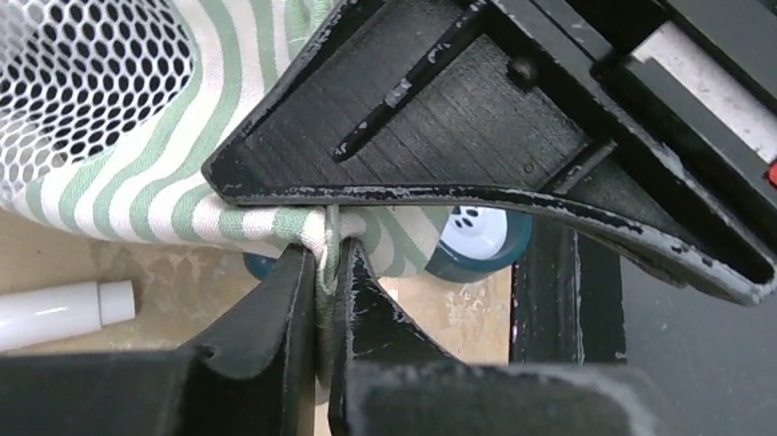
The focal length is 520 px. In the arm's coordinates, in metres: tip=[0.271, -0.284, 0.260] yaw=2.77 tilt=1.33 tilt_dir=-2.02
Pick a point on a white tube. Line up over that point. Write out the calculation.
White tube: at (30, 314)
Going straight down, the gripper lands at: (329, 247)
Gap right in the picture ≈ -0.127 m
Gap up in the picture ≈ 0.013 m (measured in the arm's xy plane; from this camera angle, the point appears below the landing spot)
Picture right, in the arm's axes = (cos(yaw), sin(yaw)) = (cos(2.77), sin(2.77)) = (-0.932, 0.363)
Picture up, in the arm's axes = (-sin(yaw), cos(yaw)) = (-0.363, -0.932)
Move = gap right × picture right + gap up × picture up = -0.127 × (-0.932, 0.363) + 0.013 × (-0.363, -0.932) = (0.114, -0.058) m
Target = tip + move = (0.271, -0.284) + (0.114, -0.058) = (0.385, -0.342) m
Length of the move = √(0.114² + (-0.058)²) = 0.128 m
Lined up before moving (within 0.02 m)? 0.128 ≥ 0.02, so no
